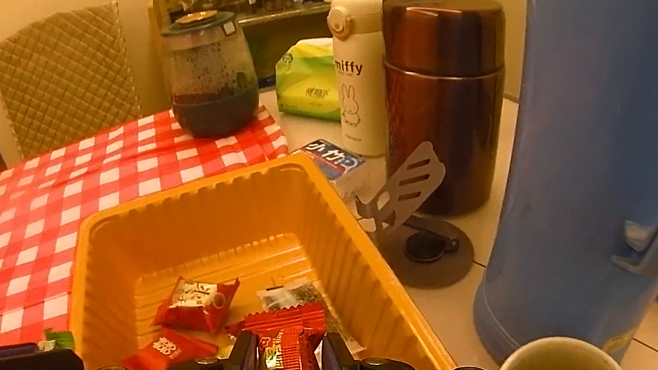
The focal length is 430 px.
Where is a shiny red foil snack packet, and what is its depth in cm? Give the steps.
Pixel: (196, 304)
Endpoints: (192, 328), (199, 281)
Apparent size = √((199 - 192)² + (328 - 281)²) = 48 px
Physical size ≈ 3.6 cm
Distance = focal length · physical size / apparent size = 430 · 3.6 / 48 = 32.2 cm
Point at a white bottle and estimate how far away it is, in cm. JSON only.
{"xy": [355, 18], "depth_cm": 38.3}
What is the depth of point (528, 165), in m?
0.20
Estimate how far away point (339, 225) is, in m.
0.31
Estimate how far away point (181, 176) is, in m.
0.51
